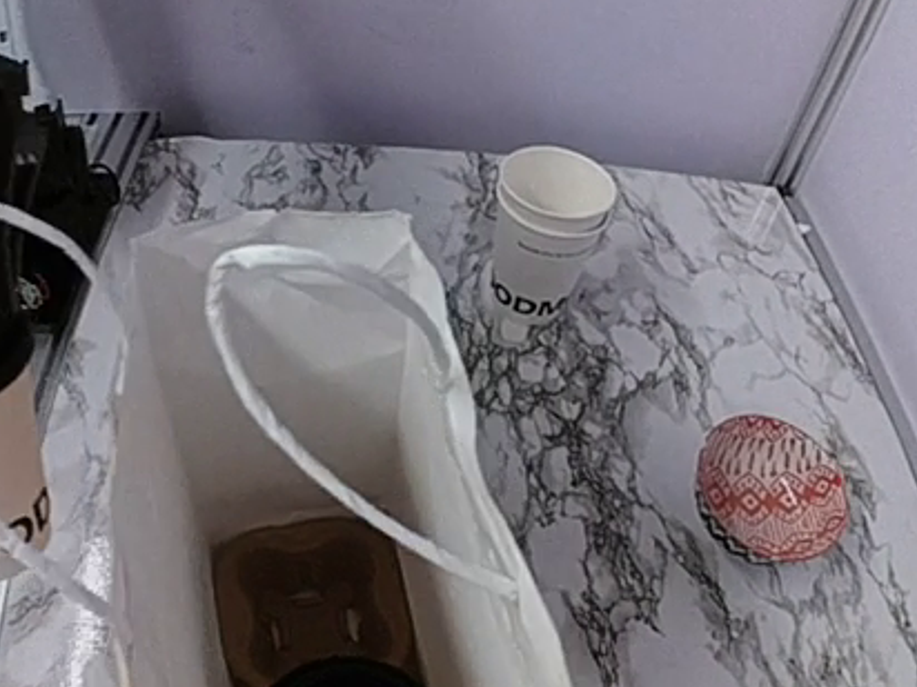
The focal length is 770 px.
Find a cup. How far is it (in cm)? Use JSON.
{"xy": [555, 194], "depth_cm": 55.9}
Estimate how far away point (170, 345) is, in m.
0.294
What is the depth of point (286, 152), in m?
0.730
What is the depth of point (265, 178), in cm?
70.1
